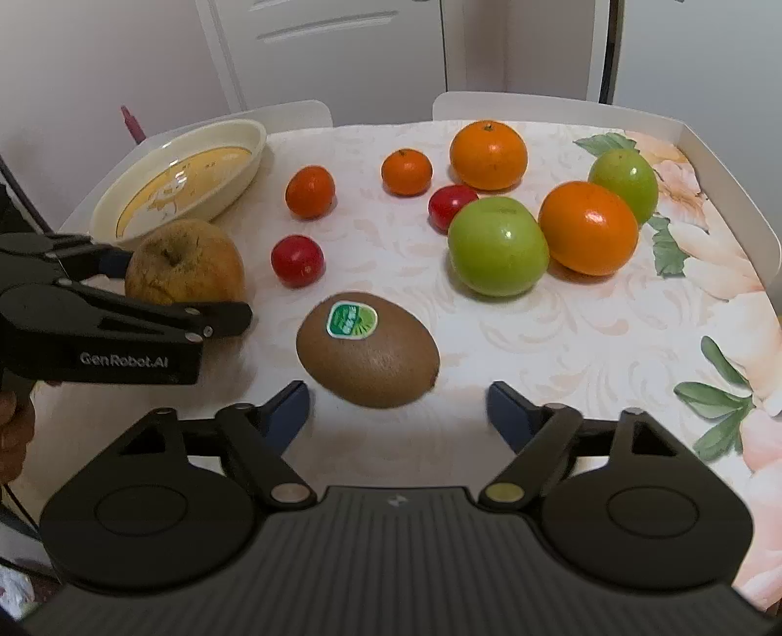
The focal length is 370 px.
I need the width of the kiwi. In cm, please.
6.4
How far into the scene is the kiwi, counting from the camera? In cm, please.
14.5
